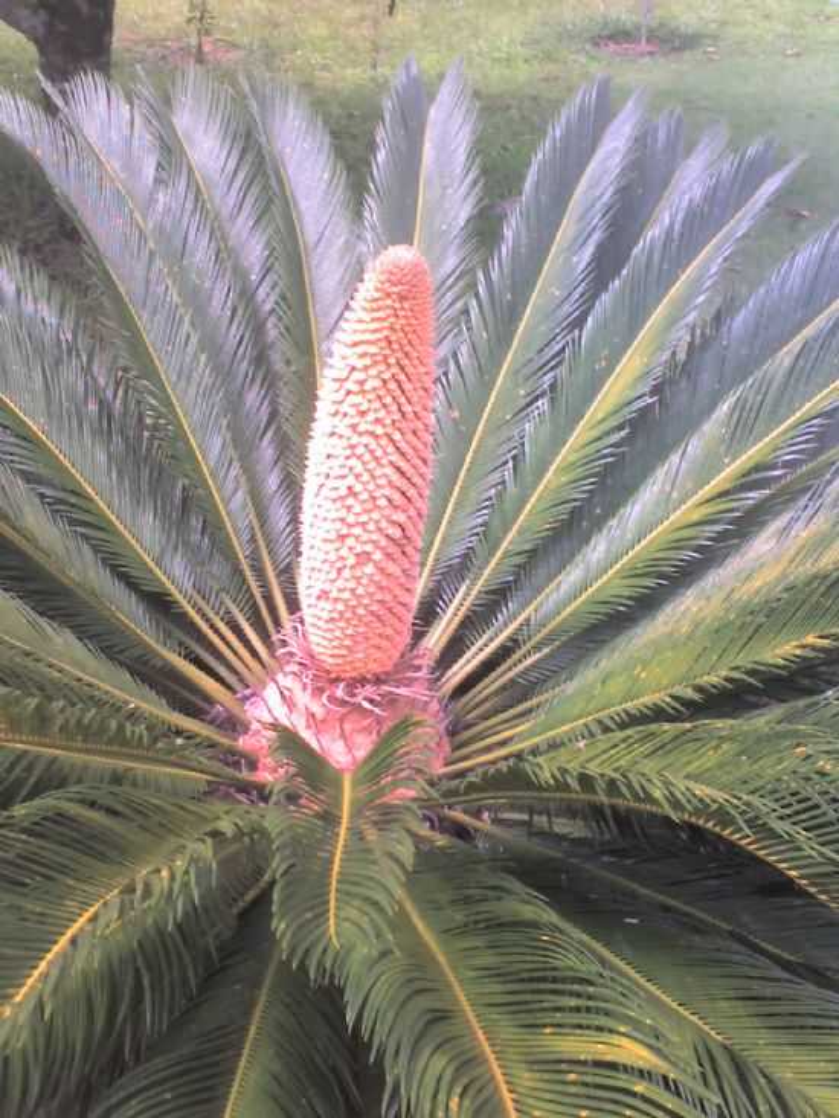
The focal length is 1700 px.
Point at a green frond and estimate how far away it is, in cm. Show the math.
Pixel: (252, 301)
Opposite edges: (197, 67), (284, 621)
Size in pixels = √((284 − 197)² + (621 − 67)²) = 561 px
Actual size ≈ 65.0 cm
Depth = focal length × actual size ÷ size in pixels = 1700 × 65.0 ÷ 561 = 197.0 cm
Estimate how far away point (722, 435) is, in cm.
168.6
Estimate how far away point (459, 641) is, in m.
1.902
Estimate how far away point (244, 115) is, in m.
2.078
